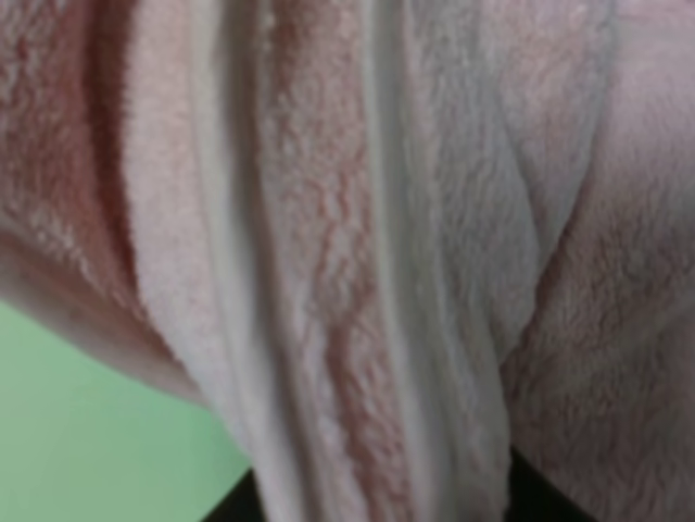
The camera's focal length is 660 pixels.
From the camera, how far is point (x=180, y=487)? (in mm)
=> about 199 mm
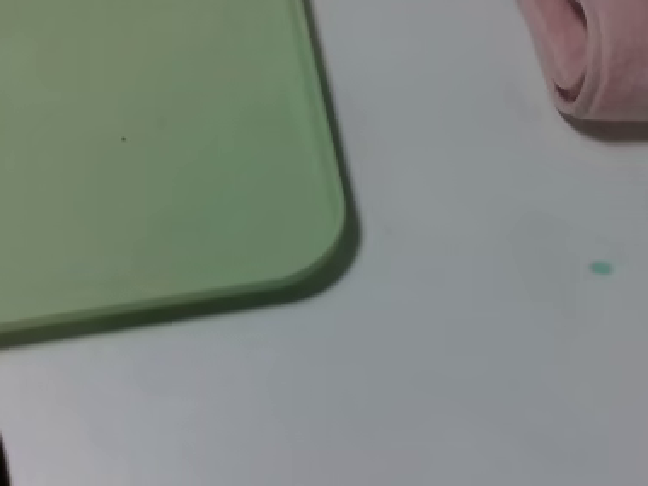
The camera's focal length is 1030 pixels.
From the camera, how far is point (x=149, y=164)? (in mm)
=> about 374 mm
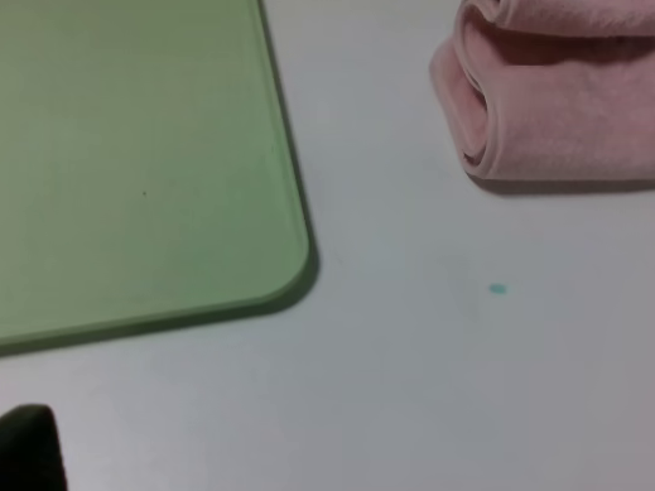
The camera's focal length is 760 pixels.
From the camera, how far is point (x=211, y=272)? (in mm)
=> about 355 mm
